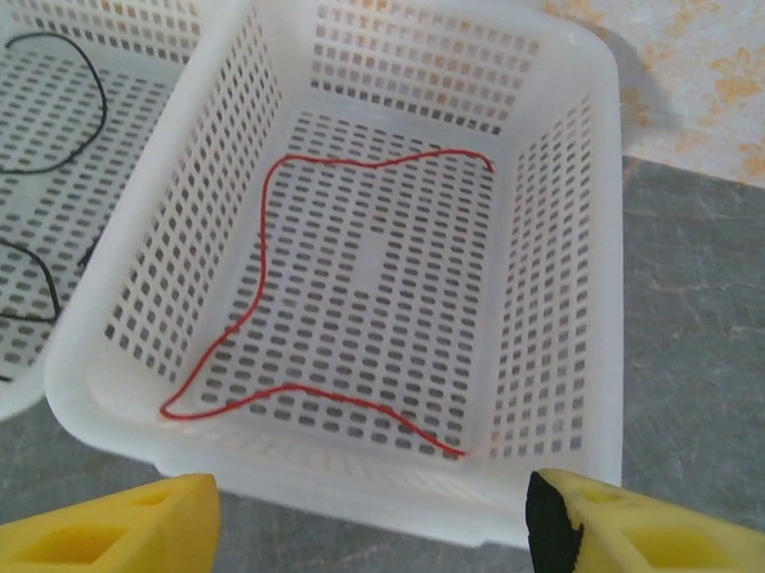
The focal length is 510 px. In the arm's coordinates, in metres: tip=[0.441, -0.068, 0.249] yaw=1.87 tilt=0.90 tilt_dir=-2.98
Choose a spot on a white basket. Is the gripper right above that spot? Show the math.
White basket: pixel (444, 290)
Going straight down, the gripper lands at: (306, 530)
Gap right in the image ≈ 0.094 m
Gap up in the image ≈ 0.162 m
Image right, in the arm's axes = (cos(yaw), sin(yaw)) = (cos(1.87), sin(1.87)) = (-0.295, 0.956)
Image up, in the arm's axes = (-sin(yaw), cos(yaw)) = (-0.956, -0.295)
Move = gap right * image right + gap up * image up = 0.094 * (-0.295, 0.956) + 0.162 * (-0.956, -0.295) = (-0.183, 0.042) m
New position = tip + move = (0.441, -0.068) + (-0.183, 0.042) = (0.258, -0.026) m
Distance to move = sqrt((-0.183)^2 + 0.042^2) = 0.188 m
Lined up (within 0.02 m)? 0.188 >= 0.02, so no
